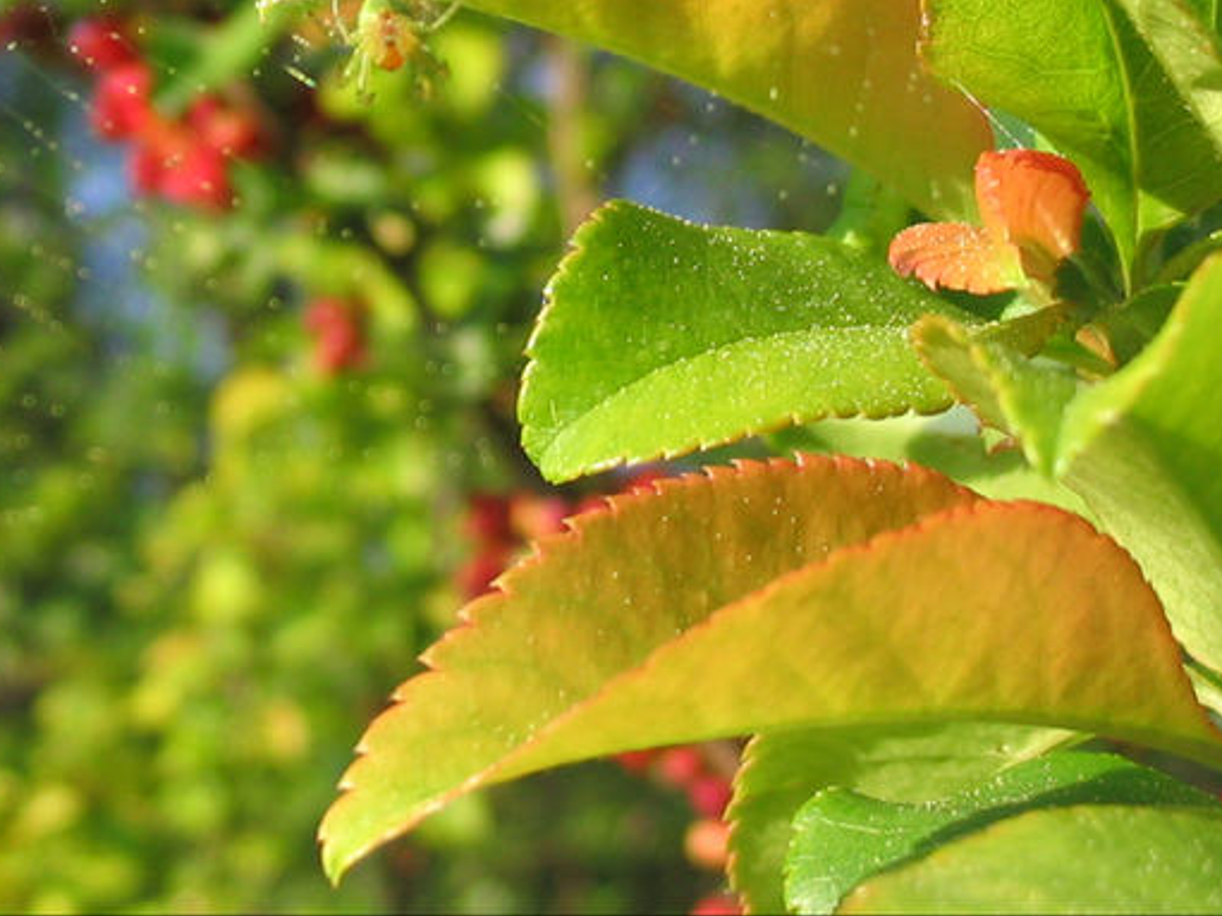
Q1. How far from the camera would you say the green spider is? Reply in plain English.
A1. Somewhere near 0.158m.

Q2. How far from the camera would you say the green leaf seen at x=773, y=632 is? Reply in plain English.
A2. Looks like 0.136m.

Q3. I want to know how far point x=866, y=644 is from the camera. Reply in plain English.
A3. Maybe 0.137m.

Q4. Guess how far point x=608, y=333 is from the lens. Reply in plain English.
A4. It's 0.146m away.

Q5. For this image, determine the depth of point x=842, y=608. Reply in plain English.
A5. About 0.137m.

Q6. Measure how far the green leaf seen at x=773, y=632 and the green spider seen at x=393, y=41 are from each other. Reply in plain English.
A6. Best guess: 0.042m.

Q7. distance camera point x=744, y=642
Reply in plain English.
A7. That's 0.136m.

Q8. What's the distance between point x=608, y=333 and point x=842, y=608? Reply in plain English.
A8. Roughly 0.019m in a straight line.

